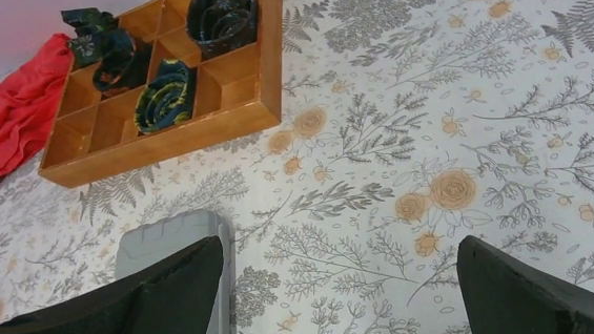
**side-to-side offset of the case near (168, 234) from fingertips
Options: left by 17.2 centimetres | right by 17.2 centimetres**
left by 17.2 centimetres

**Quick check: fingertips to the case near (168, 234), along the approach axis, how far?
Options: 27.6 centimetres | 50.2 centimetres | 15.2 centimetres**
15.2 centimetres

